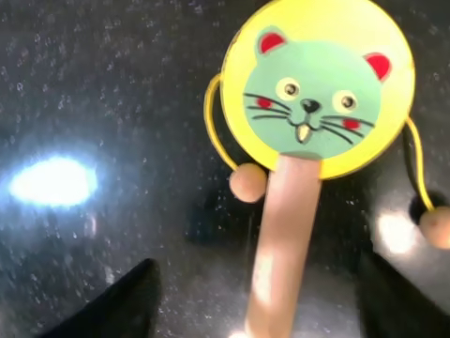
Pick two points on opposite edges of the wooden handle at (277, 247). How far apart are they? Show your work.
Physical size ≈ 1.5 cm
Opposite edges: (258, 244), (305, 253)
Size in pixels = √((305 − 258)² + (253 − 244)²) = 48 px
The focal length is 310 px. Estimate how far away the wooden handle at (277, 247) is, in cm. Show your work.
Distance = focal length × physical size / size in pixels = 310 × 1.5 / 48 = 9.7 cm
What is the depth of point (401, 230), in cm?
10.1
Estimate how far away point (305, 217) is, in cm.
9.4
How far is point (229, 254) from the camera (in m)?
0.116
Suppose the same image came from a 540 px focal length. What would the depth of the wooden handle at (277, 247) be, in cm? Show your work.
Distance = focal length × physical size / size in pixels = 540 × 1.5 / 48 = 16.9 cm
